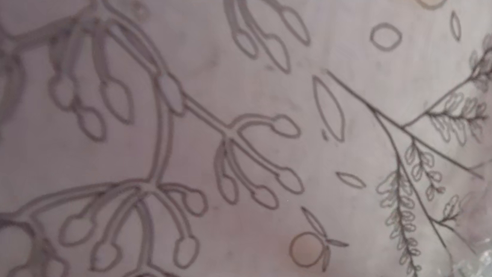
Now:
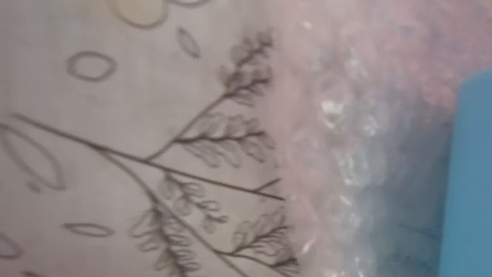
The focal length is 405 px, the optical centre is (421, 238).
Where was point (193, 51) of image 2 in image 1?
[457, 34]
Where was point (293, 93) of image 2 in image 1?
out of view
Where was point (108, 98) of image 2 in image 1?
[390, 67]
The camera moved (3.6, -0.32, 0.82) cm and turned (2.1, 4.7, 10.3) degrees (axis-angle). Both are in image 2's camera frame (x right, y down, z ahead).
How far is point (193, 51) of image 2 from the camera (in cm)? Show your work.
In image 1: (457, 34)
Lens distortion: small, but non-square pixels can throw off triangulation
Depth by eye ~ 7.5 cm
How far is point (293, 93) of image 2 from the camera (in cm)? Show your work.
In image 1: out of view, so can't triangulate
Depth by eye ~ 8.6 cm
